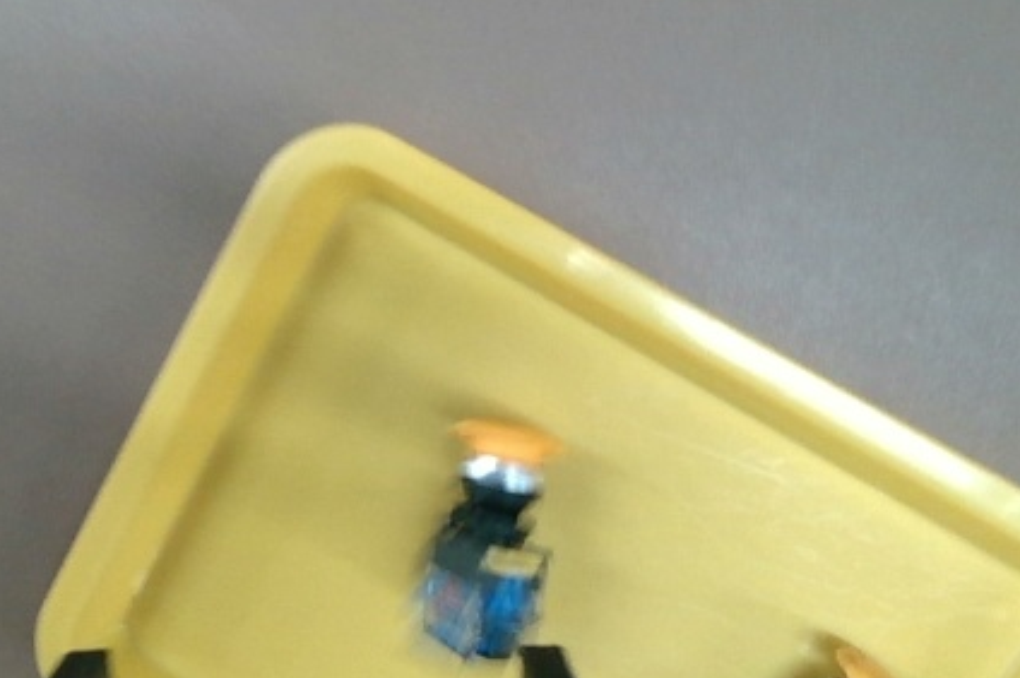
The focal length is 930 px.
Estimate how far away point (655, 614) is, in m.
0.340
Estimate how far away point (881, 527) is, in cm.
31.8
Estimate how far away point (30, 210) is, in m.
0.390
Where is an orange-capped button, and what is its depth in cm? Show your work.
Pixel: (484, 544)
Edge pixels: (464, 656), (520, 427)
Size in the image = √((520 - 464)² + (656 - 427)²) = 236 px
True size ≈ 8.5 cm
Distance = focal length · true size / size in the image = 930 · 8.5 / 236 = 33.5 cm
